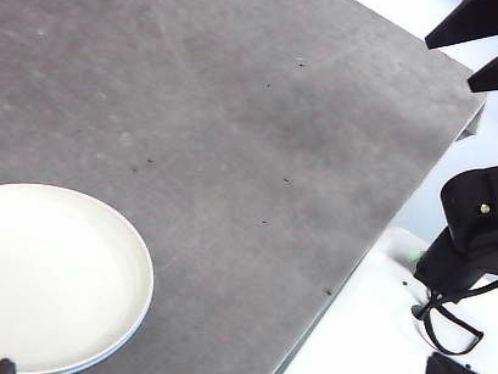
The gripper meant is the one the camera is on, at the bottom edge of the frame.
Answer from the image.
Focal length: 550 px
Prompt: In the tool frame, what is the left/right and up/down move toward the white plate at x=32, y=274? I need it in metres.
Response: It's 0.174 m to the left and 0.135 m down in the gripper's frame.

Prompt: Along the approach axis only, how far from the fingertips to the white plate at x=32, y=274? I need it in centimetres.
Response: Roughly 35.2 cm.

